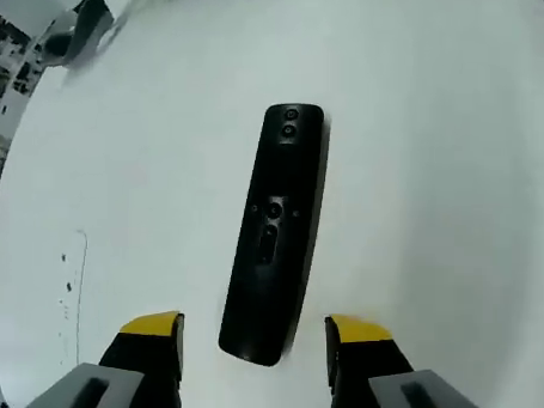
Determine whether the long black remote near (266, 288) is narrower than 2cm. no
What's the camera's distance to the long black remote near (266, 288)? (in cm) 12.5cm
